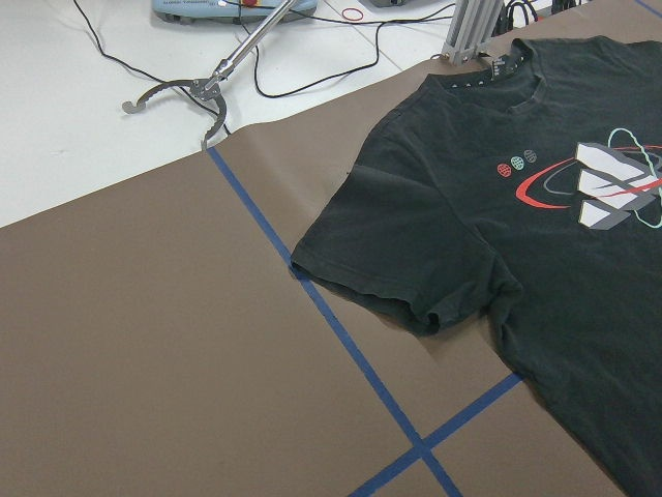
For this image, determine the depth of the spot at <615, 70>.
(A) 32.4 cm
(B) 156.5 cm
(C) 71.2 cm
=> C
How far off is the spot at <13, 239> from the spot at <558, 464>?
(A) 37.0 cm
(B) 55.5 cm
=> B
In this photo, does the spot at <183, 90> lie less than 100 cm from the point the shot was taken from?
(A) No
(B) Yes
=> B
